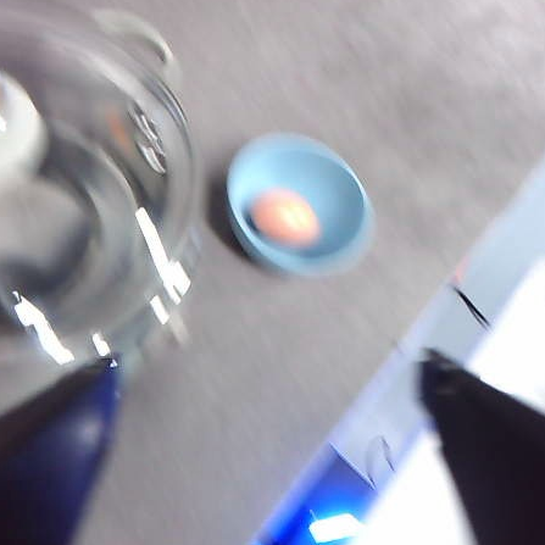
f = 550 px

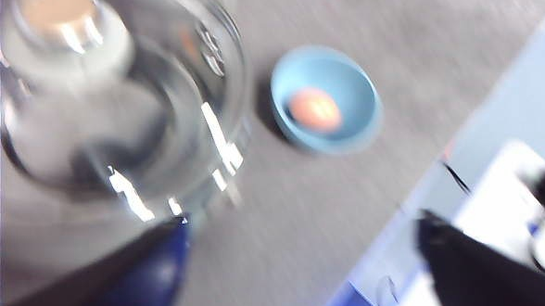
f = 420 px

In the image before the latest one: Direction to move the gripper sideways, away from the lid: right.
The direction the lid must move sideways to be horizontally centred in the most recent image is right.
